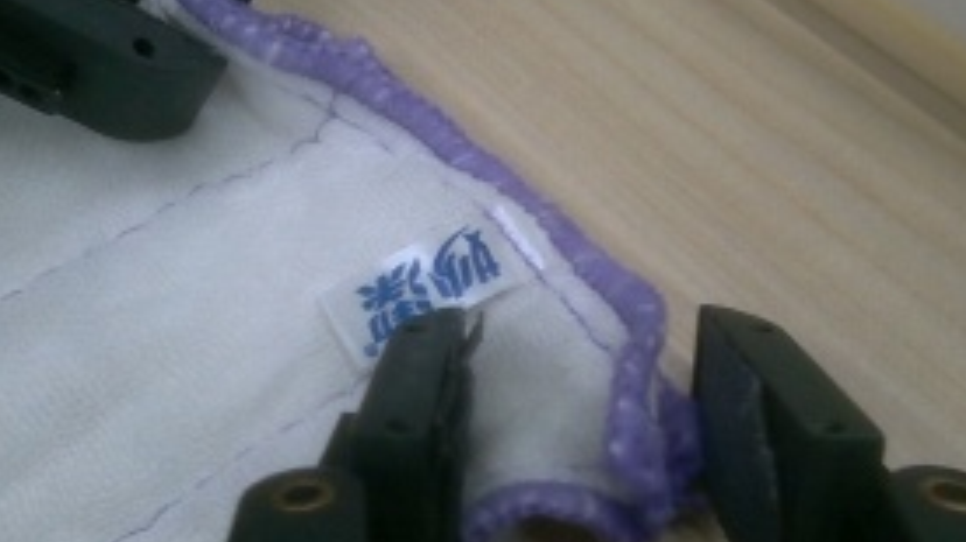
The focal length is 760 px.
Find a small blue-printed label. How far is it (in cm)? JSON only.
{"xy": [463, 267], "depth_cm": 9.7}
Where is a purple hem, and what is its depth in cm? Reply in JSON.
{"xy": [649, 431], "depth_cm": 8.6}
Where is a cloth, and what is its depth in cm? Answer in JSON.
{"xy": [61, 309], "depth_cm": 10.3}
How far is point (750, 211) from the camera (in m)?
0.12
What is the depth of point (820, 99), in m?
0.13
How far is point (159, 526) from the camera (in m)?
0.09
